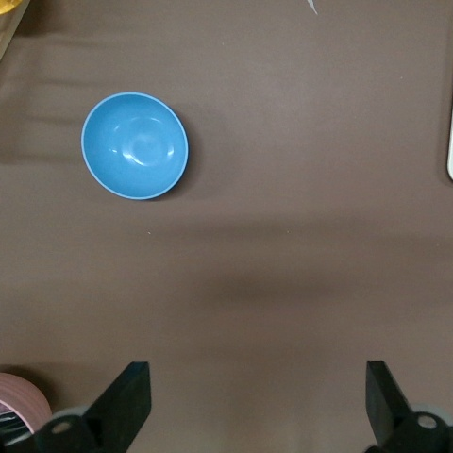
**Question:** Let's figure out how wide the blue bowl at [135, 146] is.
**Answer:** 13.0 centimeters.

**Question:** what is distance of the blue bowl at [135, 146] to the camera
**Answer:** 50.4 centimeters.

